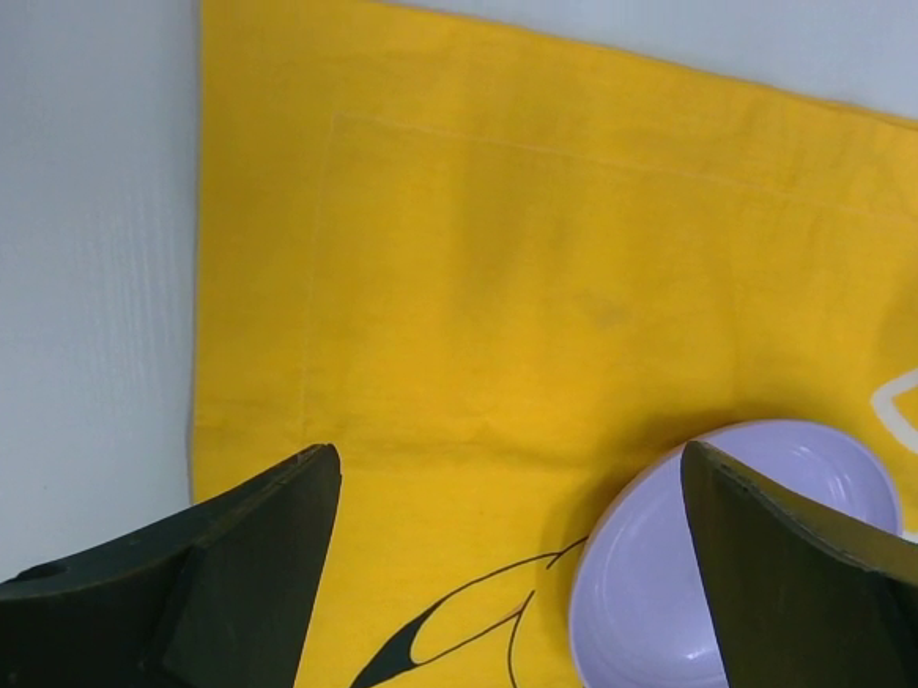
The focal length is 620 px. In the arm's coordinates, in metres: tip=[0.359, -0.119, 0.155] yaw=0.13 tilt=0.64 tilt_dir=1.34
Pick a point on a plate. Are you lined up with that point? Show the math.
Plate: pixel (646, 583)
Going straight down, the gripper lands at: (435, 343)
Offset right in the picture: about 0.110 m
Offset up in the picture: about -0.143 m
Picture right, in the arm's axes = (cos(yaw), sin(yaw)) = (cos(0.13), sin(0.13)) = (0.992, 0.130)
Picture up, in the arm's axes = (-sin(yaw), cos(yaw)) = (-0.130, 0.992)
Move = offset right * picture right + offset up * picture up = 0.110 * (0.992, 0.130) + (-0.143) * (-0.130, 0.992) = (0.128, -0.128) m
New position = tip + move = (0.359, -0.119) + (0.128, -0.128) = (0.487, -0.247) m
Distance to move = sqrt(0.128^2 + (-0.128)^2) = 0.181 m
Lined up (within 0.02 m)? 0.181 >= 0.02, so no
